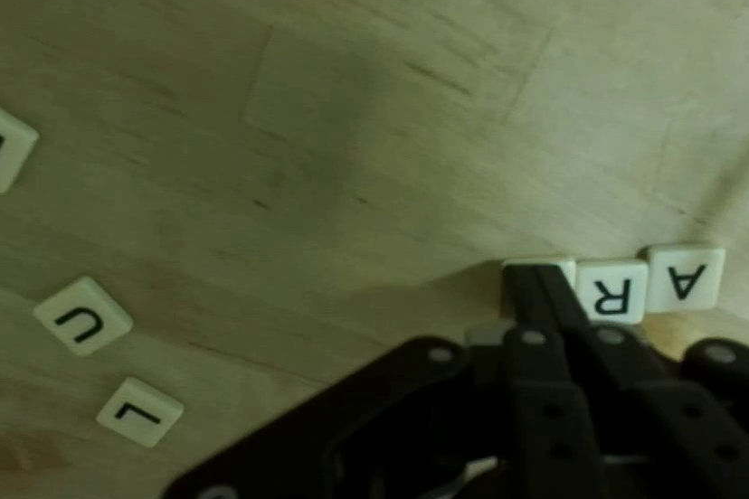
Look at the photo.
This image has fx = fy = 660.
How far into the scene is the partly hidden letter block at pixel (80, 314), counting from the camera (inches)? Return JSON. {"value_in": 6.9}
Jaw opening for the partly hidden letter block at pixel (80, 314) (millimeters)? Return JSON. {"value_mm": 18}
